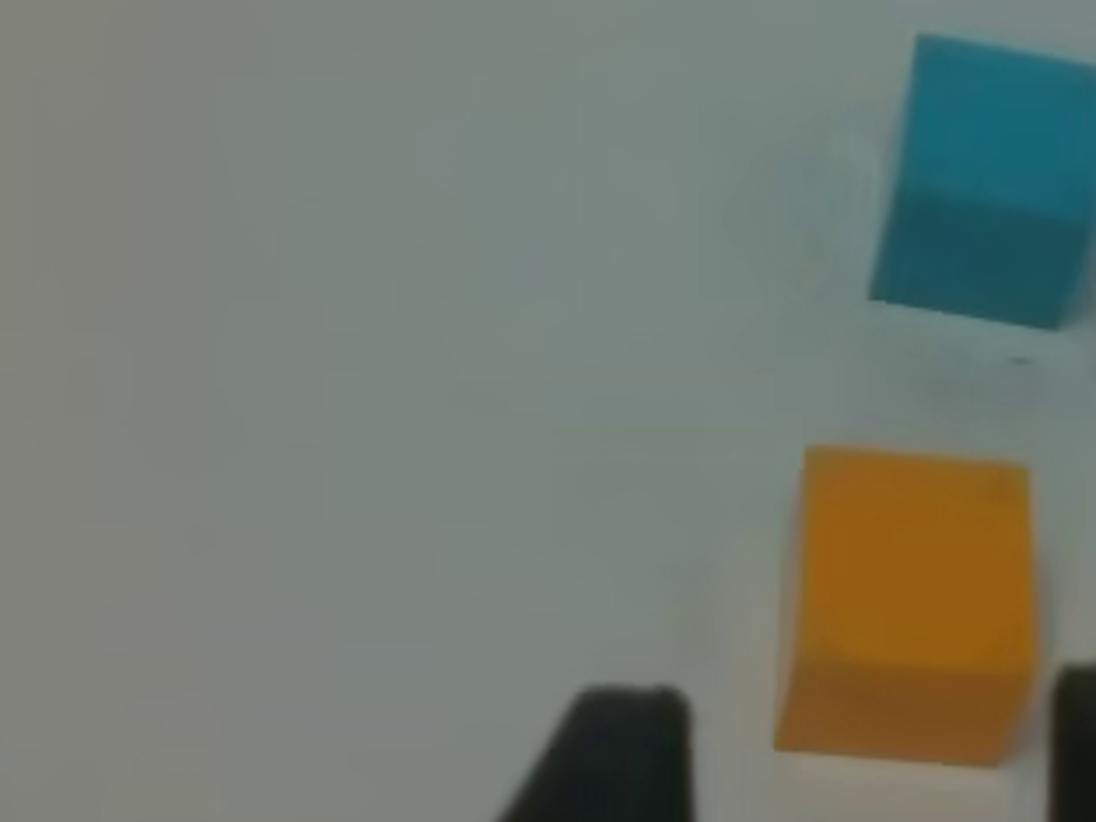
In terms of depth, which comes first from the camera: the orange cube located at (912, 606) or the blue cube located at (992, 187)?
the orange cube
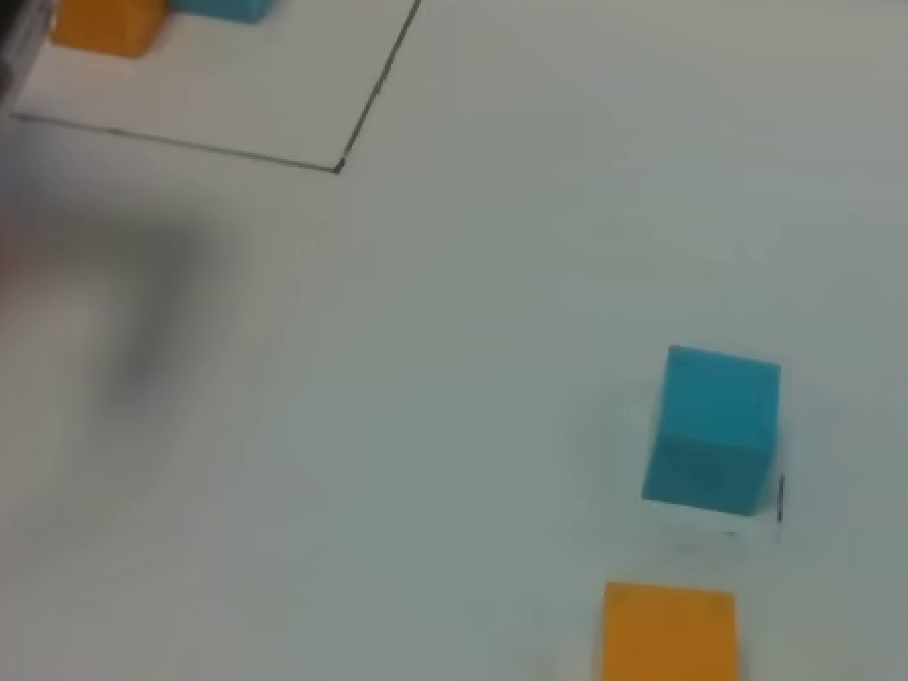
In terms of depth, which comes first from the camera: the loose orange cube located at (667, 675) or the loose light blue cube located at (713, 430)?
the loose orange cube
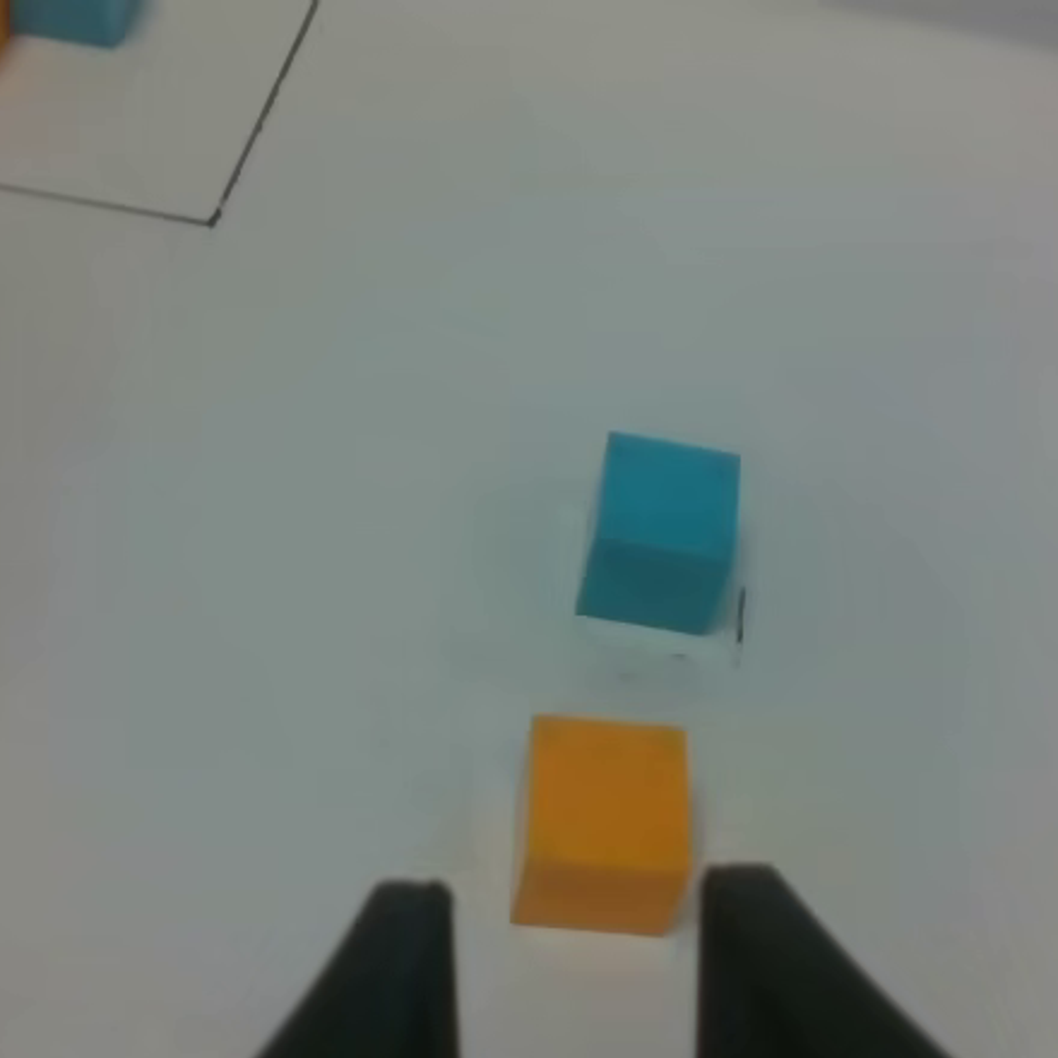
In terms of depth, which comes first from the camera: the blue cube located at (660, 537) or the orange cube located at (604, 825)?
the orange cube
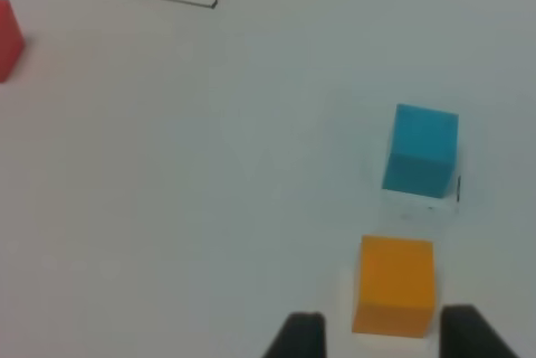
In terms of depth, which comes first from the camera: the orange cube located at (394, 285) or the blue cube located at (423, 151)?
the orange cube
